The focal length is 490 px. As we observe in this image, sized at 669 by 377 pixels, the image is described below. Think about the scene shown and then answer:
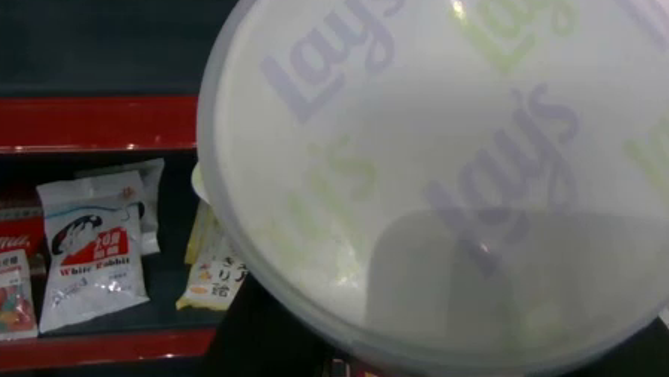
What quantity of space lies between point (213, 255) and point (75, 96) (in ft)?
1.268

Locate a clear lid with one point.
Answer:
(458, 146)

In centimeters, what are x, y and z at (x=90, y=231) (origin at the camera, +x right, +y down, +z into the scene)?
(-33.4, 5.9, 70.7)

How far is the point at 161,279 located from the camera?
702 mm

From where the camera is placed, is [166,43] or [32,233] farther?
[32,233]

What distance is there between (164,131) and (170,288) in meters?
0.408

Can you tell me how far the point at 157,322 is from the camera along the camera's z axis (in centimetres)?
67.0

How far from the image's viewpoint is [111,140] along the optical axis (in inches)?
13.47

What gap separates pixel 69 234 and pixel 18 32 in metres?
0.381

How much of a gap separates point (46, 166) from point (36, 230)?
131 millimetres

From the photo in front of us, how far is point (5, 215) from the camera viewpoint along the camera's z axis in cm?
74.2

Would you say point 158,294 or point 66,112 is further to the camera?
point 158,294

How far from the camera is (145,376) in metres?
1.002

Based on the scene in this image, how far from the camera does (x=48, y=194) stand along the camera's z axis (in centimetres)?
73.3

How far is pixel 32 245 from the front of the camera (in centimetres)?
70.3

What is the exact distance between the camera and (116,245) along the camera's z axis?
69.7cm

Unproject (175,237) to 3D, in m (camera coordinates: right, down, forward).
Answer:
(-0.230, 0.071, 0.737)
